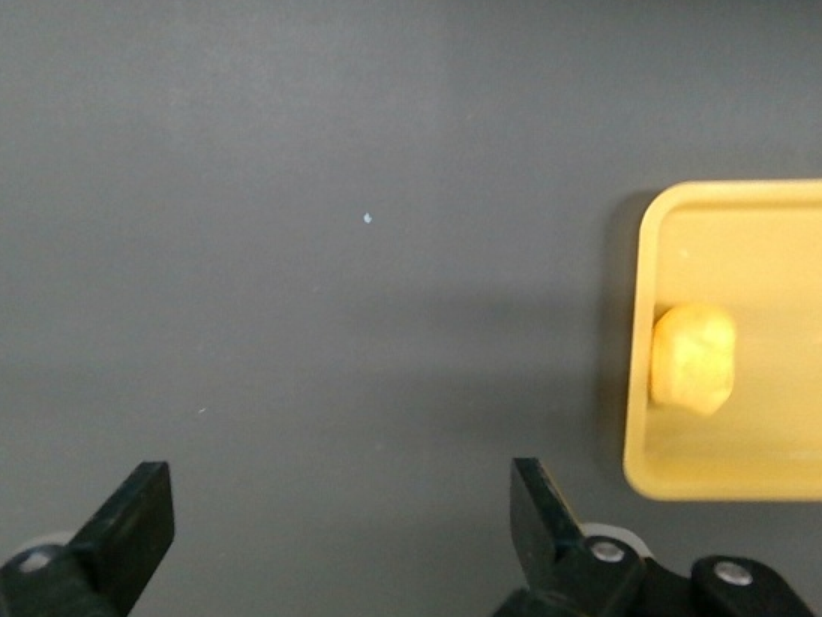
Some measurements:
**Guess how far the small oblong yellow-orange potato is from the lens.**
17.4 inches

**Whats the length of the small oblong yellow-orange potato**
3.3 inches

